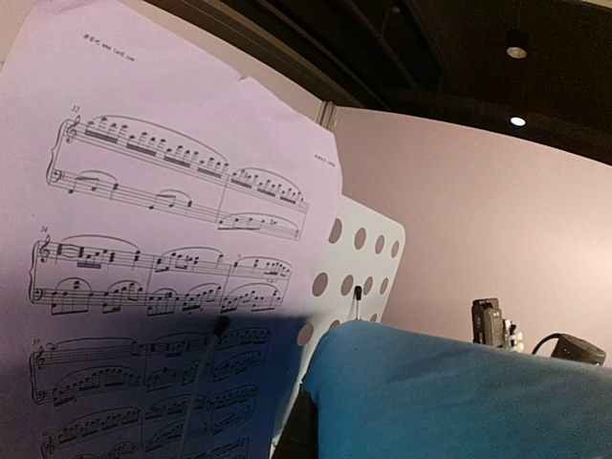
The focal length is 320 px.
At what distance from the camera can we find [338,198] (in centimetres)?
23.0

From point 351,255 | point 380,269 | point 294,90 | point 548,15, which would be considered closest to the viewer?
point 351,255

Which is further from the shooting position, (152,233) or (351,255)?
(351,255)

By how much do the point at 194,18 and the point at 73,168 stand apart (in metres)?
2.263

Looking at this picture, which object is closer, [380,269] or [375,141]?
[380,269]

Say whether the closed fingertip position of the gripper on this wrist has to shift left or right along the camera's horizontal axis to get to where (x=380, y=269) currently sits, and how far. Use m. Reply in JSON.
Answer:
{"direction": "right", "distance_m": 0.067}

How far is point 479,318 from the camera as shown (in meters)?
0.289

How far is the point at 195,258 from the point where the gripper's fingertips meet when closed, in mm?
92

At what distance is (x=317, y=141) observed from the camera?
194mm

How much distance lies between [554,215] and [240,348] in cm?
62.5

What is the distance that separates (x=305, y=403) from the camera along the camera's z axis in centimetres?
8.3

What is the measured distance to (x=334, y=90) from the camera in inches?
115.47

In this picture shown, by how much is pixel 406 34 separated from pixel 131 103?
3.102 metres

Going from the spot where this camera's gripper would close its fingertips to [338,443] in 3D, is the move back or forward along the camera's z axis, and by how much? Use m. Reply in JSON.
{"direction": "back", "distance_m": 0.029}

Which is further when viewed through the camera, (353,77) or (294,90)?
(353,77)

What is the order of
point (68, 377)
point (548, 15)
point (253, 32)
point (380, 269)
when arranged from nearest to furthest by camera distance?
point (68, 377), point (380, 269), point (548, 15), point (253, 32)

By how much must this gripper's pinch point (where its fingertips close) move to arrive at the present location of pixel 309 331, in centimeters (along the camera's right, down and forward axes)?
(-0.5, 2.0, 15.6)

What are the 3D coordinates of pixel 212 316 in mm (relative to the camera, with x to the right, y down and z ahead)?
(-55, 42, 167)

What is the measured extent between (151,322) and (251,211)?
7.7 cm

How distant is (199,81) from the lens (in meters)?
0.124

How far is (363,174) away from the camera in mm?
766

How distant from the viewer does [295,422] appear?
0.073m

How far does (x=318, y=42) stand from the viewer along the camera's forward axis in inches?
93.98

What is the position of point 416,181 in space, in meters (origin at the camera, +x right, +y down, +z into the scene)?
(0.229, -0.130, 0.690)

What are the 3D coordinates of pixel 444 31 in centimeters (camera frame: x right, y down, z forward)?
(106.2, -169.9, 211.3)

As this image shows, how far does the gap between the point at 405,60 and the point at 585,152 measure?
1.886 m

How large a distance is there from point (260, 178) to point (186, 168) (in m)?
0.044
